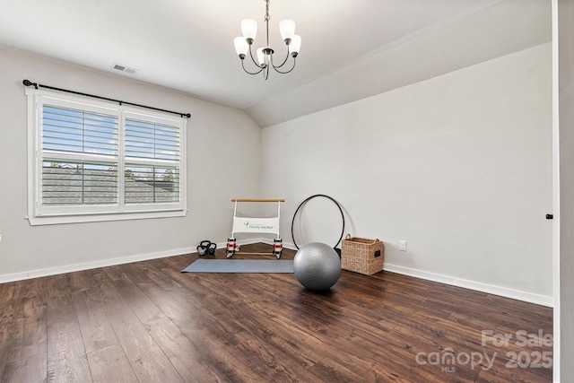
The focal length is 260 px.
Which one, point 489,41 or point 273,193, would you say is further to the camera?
point 273,193

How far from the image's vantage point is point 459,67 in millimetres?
2834

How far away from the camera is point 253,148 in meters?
5.38

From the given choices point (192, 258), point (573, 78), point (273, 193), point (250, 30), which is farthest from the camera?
point (273, 193)

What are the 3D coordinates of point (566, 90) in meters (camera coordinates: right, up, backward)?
(1.15, 0.42, -1.09)

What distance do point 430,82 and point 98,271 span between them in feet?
15.5

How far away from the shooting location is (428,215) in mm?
3117

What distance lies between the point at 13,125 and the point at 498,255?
5.45 metres

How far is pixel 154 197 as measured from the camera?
4.11 m

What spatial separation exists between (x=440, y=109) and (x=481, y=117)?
1.36ft

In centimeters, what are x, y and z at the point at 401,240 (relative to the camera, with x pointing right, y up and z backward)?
(145, -62, -334)

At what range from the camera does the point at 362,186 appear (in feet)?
12.3

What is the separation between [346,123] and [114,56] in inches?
123

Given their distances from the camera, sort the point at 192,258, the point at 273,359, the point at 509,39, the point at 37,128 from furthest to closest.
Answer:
1. the point at 192,258
2. the point at 37,128
3. the point at 509,39
4. the point at 273,359

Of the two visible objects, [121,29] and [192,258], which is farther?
[192,258]

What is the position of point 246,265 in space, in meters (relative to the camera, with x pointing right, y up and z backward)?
(-0.57, -1.04, -3.69)

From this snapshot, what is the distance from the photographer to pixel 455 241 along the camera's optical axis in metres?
2.91

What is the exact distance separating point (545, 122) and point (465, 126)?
0.62m

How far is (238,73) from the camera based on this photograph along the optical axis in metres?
3.61

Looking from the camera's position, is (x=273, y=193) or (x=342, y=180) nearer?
(x=342, y=180)

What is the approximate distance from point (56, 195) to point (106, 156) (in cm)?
74

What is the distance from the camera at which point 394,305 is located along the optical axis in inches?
94.7

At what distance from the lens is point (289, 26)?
2027mm
